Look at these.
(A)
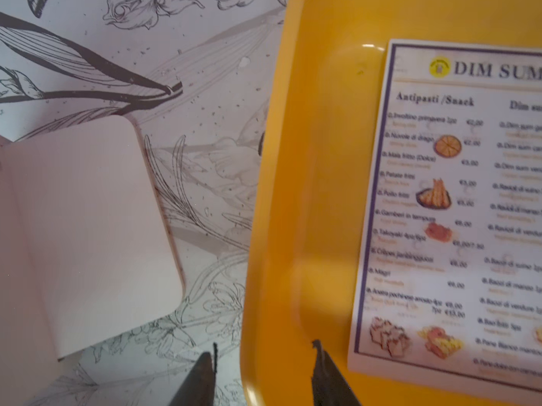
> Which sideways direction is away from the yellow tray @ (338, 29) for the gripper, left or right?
left
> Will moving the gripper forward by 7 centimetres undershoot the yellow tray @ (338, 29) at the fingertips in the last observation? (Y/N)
Y
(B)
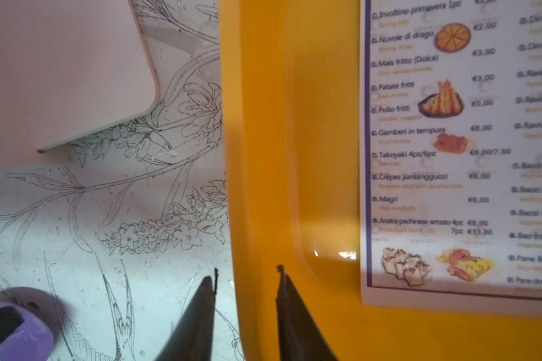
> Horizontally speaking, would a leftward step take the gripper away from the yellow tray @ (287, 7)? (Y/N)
Y
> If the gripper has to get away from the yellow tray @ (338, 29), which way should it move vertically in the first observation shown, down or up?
down
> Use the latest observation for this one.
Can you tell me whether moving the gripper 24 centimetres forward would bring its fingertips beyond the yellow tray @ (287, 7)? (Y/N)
Y
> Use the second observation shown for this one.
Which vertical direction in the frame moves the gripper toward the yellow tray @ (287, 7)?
up
